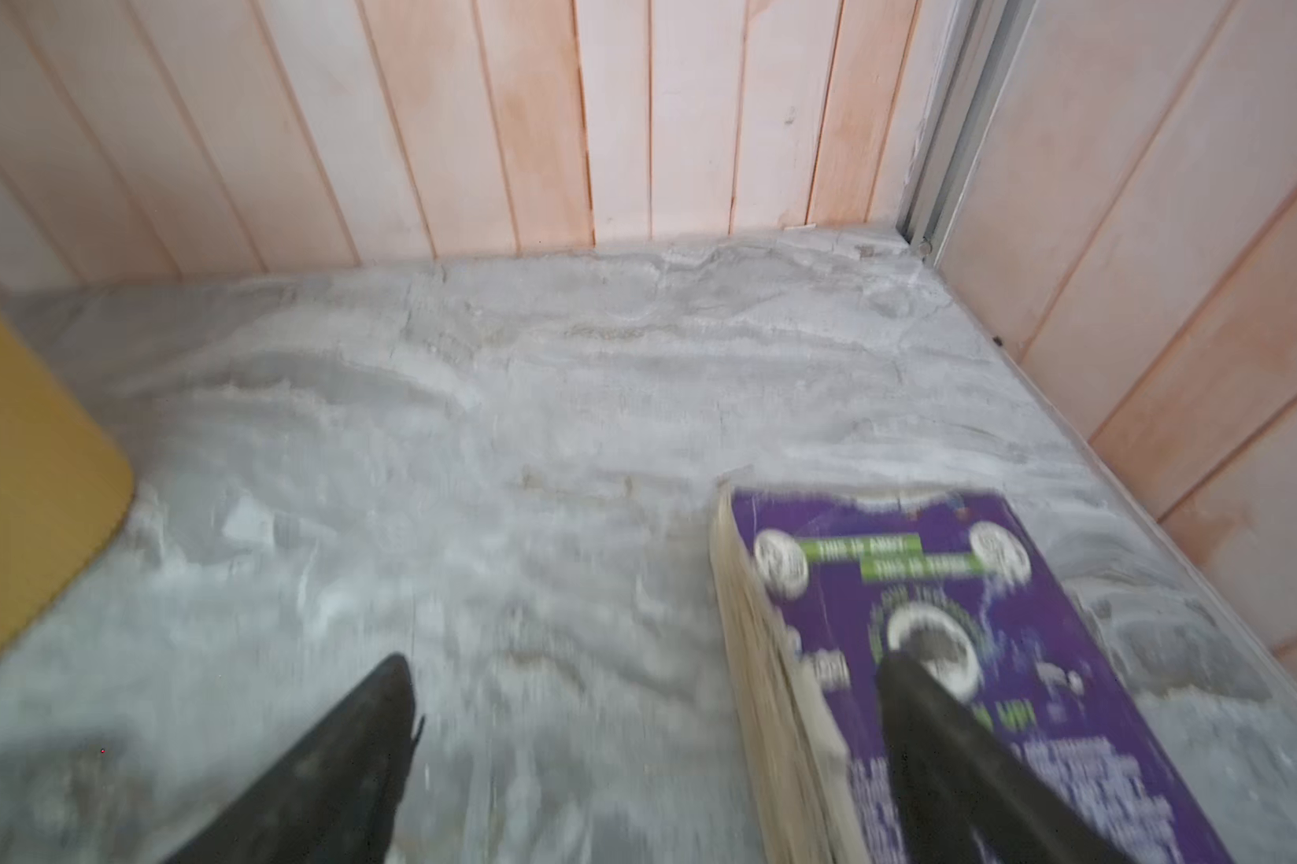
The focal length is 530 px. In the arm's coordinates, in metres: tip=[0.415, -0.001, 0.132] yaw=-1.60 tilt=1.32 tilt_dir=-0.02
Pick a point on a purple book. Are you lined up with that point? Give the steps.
Purple book: pixel (988, 656)
Spot straight below the gripper: (656, 835)
Offset right in the image ~ 0.115 m
Offset up in the image ~ 0.038 m
Image right, in the arm's axes = (cos(yaw), sin(yaw)) = (cos(-1.60), sin(-1.60)) = (-0.029, -1.000)
Image up, in the arm's axes = (-sin(yaw), cos(yaw)) = (1.000, -0.029)
Move = offset right * image right + offset up * image up = 0.115 * (-0.029, -1.000) + 0.038 * (1.000, -0.029) = (0.035, -0.116) m
New position = tip + move = (0.415, -0.001) + (0.035, -0.116) = (0.450, -0.117) m
Distance to move = sqrt(0.035**2 + (-0.116)**2) = 0.121 m
Lined up (within 0.02 m)? 0.121 >= 0.02, so no
